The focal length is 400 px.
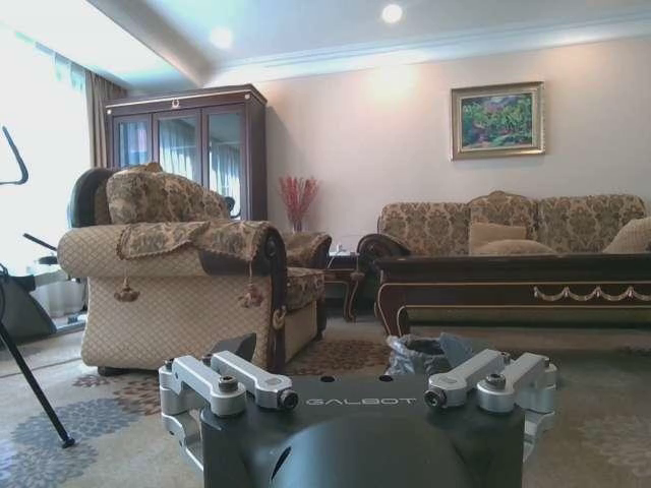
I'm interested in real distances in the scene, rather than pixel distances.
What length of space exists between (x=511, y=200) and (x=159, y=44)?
10.808ft

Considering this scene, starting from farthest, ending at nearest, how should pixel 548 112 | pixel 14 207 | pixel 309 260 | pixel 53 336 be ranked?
pixel 548 112 > pixel 14 207 > pixel 53 336 > pixel 309 260

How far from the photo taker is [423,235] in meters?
3.38

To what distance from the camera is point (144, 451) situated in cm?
110.9

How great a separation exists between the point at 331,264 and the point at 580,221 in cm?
198.5

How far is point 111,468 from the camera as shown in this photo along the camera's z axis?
1.03 meters

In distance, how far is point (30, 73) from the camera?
3352mm

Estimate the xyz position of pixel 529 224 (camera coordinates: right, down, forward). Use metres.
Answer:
(1.640, -0.205, 3.248)

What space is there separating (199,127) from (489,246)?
8.887 feet

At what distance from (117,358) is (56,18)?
8.998ft

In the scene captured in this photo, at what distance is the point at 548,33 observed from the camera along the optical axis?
349.1 cm

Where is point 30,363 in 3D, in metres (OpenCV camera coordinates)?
(-1.487, 0.571, 1.997)

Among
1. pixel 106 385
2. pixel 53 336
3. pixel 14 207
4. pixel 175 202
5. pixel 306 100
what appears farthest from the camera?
pixel 306 100

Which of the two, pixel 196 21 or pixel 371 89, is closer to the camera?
pixel 196 21

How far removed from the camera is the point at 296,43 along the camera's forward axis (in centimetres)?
375.8

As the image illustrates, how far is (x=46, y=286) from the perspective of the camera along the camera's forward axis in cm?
331.4

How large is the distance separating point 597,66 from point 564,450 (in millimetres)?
3584

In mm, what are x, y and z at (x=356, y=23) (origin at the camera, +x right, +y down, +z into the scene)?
(254, -1954, 3460)

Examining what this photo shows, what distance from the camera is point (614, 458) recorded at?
1.02m

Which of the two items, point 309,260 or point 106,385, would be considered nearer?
point 106,385

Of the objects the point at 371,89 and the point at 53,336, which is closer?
the point at 53,336

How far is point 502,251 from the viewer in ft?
8.49

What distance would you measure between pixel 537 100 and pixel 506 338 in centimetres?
227.1
